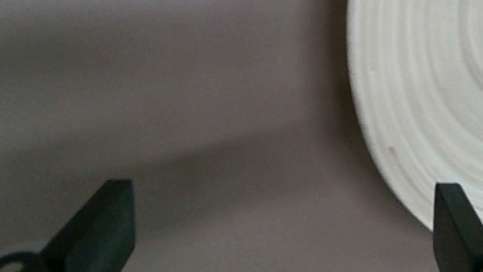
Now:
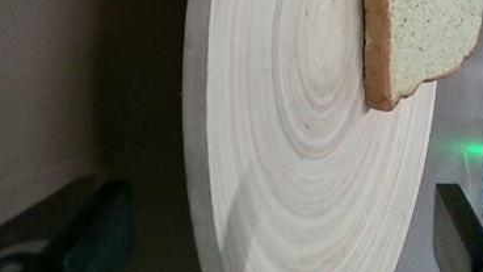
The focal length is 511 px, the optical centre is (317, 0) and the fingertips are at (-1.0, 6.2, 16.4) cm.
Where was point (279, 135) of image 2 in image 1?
[462, 69]
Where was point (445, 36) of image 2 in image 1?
out of view
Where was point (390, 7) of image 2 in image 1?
out of view
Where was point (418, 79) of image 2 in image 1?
out of view
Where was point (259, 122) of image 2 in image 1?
[438, 50]
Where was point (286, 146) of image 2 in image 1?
[471, 80]
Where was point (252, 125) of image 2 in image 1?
[429, 49]
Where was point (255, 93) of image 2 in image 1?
[435, 29]
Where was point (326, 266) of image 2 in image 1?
out of view
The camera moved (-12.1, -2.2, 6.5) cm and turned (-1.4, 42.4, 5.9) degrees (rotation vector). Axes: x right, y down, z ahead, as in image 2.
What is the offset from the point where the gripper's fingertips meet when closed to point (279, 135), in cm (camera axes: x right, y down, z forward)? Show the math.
Same point in image 1: (462, 69)
Lens distortion: small
Without the rotation = (462, 69) rotated by (1.4, -42.4, -5.9) degrees = (69, 65)
Parallax in x = 69 - 279 = -210 px
Pixels from centre = 69 - 317 = -248 px
Depth = (focal length × move right - pixels from centre × move ahead) / parallax = (511 × (-12.1) - (-248) × 6.5) / (-210) = (-6183.1 - (-1612)) / (-210) = -4571.1 / (-210) = 21.8 cm
Right of the camera = (x - centre x) × depth / focal length = (279 - 317) × 21.8 / 511 = -1.6 cm
Down from the camera = (y - centre y) × depth / focal length = (135 - 0) × 21.8 / 511 = 5.8 cm
From the fingertips = (right, down, depth) - fingertips = (-1.6, 5.8, 21.8) - (-1.0, 6.2, 16.4) = (-0.6, -0.4, 5.4) cm
Would closing now pinch that exact spot? no
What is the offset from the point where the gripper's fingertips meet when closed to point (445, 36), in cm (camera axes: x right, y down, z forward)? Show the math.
Same point in image 1: out of view, so can't triangulate
Depth ≈ 35.8 cm
Right of the camera = (x - centre x) × depth / focal length = (445 - 317) × 35.8 / 511 = 9.0 cm
Down from the camera = (y - centre y) × depth / focal length = (36 - 0) × 35.8 / 511 = 2.5 cm
From the fingertips = (right, down, depth) - fingertips = (9.0, 2.5, 35.8) - (-1.0, 6.2, 16.4) = (10.0, -3.7, 19.4) cm
Would closing now pinch that exact spot? no
